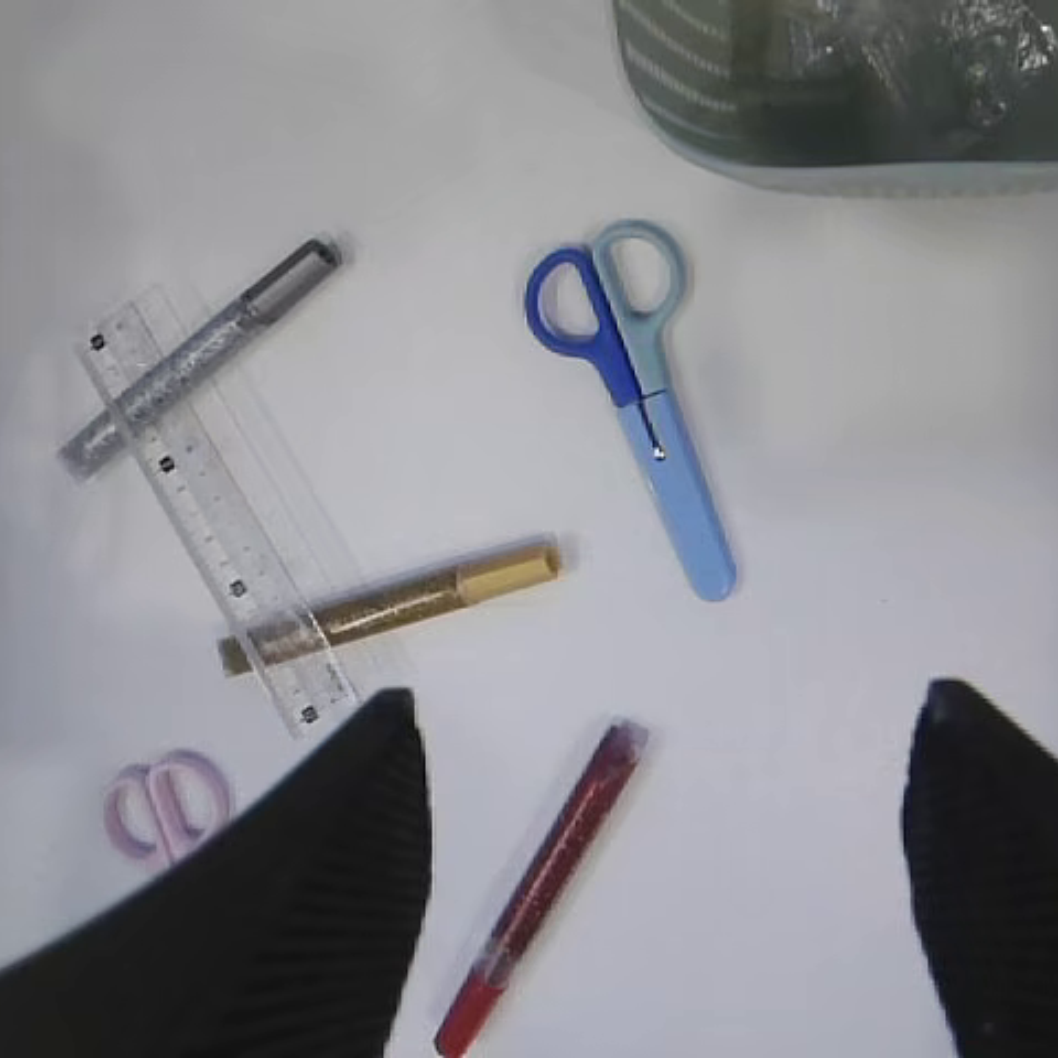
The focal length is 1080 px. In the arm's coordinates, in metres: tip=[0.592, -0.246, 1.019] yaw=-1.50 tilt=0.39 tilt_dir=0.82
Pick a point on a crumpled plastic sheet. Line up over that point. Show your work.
Crumpled plastic sheet: pixel (909, 45)
Where the gripper would land: (842, 471)
Error right in the image ≈ 0.016 m
Error up in the image ≈ 0.123 m
Image right, in the arm's axes = (cos(yaw), sin(yaw)) = (cos(-1.50), sin(-1.50)) = (0.071, -0.997)
Image up, in the arm's axes = (-sin(yaw), cos(yaw)) = (0.997, 0.071)
Move = error right · image right + error up · image up = 0.016 · (0.071, -0.997) + 0.123 · (0.997, 0.071) = (0.124, -0.007) m
New position = tip + move = (0.592, -0.246) + (0.124, -0.007) = (0.716, -0.253) m
Distance to move = √(0.124² + (-0.007)²) = 0.124 m
Lined up already (within 0.02 m)? 0.124 ≥ 0.02, so no
